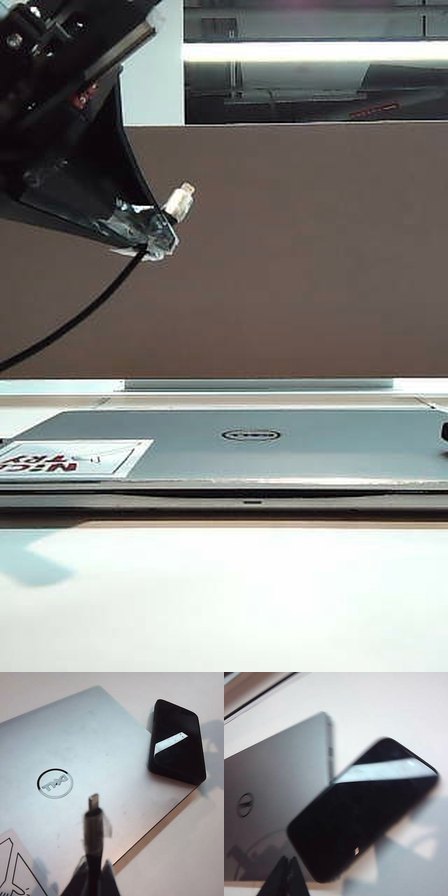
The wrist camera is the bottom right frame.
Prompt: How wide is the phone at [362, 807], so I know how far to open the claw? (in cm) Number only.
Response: 8.1

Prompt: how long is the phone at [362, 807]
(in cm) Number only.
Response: 16.5

